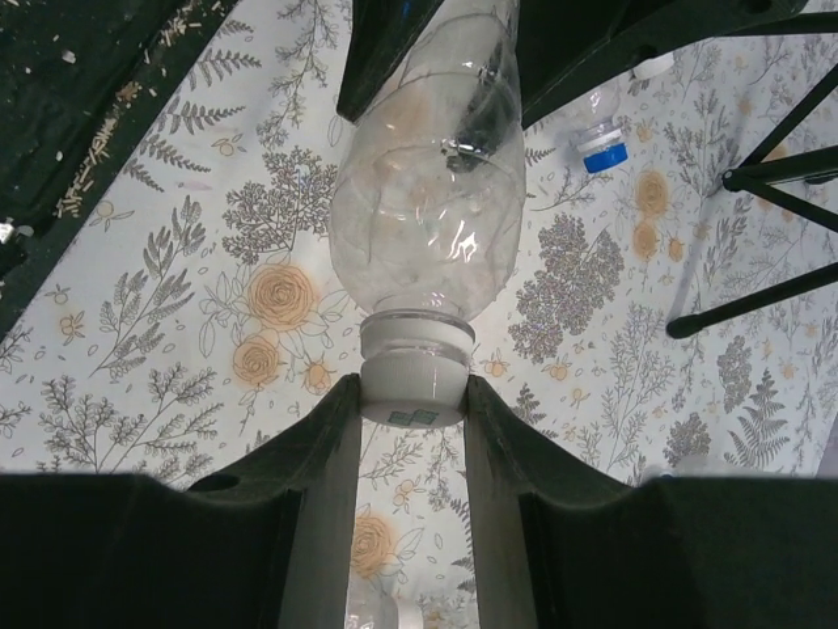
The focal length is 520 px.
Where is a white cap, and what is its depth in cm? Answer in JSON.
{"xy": [417, 380], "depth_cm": 12.8}
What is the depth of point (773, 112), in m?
0.51
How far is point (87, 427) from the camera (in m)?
0.27
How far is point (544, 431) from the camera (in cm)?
40.0
